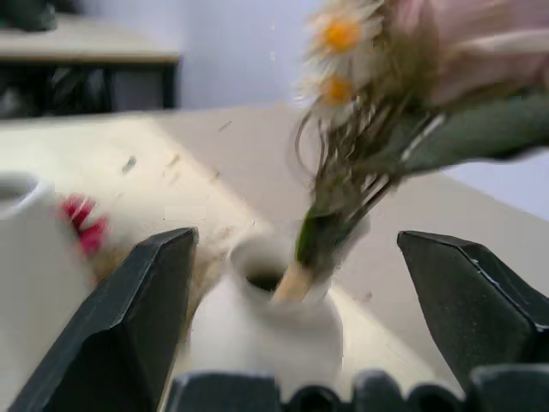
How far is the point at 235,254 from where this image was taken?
16.3 cm

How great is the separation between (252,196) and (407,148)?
1.260 ft

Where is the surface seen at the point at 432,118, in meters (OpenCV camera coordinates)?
(0.050, -0.026, 0.102)

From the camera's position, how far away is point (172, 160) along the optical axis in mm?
544

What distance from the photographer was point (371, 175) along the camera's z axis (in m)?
0.12

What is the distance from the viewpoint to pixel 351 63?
0.10m

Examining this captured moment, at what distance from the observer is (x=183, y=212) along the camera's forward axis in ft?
1.40

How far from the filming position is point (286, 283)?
0.16 metres

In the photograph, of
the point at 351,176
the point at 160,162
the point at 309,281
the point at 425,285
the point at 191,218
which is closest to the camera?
the point at 425,285

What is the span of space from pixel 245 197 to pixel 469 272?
417 millimetres

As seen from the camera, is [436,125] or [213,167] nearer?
[436,125]

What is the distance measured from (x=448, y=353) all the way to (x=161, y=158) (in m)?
0.53

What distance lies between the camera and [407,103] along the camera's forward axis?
0.09 metres

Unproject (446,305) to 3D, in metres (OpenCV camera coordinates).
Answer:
(0.042, 0.024, 0.080)

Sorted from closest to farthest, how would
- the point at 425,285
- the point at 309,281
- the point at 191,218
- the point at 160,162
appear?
the point at 425,285 → the point at 309,281 → the point at 191,218 → the point at 160,162

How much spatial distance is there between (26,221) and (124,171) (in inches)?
13.71

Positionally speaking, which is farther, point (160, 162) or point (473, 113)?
point (160, 162)

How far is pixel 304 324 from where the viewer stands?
6.15 inches

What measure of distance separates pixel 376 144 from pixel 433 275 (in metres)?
0.05

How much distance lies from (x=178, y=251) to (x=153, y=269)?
17 millimetres

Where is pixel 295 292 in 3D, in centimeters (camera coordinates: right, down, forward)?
(1.2, 4.0, 15.5)

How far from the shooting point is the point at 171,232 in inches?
3.64

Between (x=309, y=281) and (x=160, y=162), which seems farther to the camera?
(x=160, y=162)
